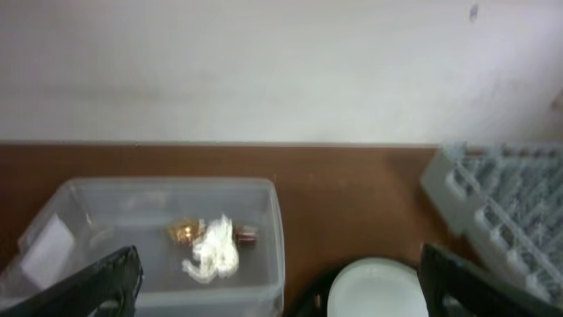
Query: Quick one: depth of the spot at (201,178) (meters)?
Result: Looks like 0.607 m.
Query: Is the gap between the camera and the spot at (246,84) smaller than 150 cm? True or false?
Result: True
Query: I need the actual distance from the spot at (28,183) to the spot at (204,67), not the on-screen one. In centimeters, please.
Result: About 41.0 cm, straight-line.
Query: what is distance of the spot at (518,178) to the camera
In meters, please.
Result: Estimated at 0.612 m.
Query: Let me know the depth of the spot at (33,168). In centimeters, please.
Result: Somewhere near 58.2 cm.
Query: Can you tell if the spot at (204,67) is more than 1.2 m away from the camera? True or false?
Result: False
